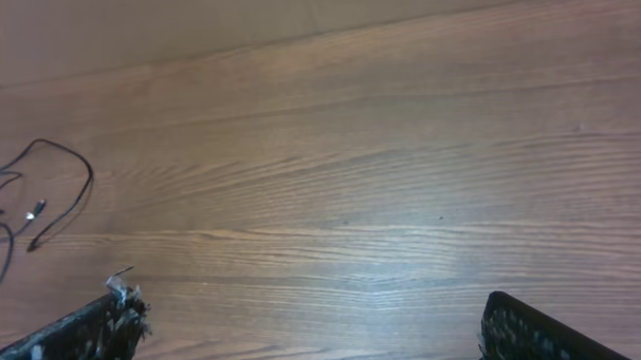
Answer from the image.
I want to know how far the spot at pixel (251, 154) is from the camera. 58.8 cm
Depth estimate for the spot at pixel (57, 23), please. 64.9 cm
What is the range offset of the spot at pixel (85, 107) behind the spot at pixel (541, 235)? 29.9 cm
the spot at pixel (66, 193) further than 46 cm from cam
Answer yes or no. Yes
Could you estimate how far the spot at pixel (43, 125) is from the camera? 74.8 cm
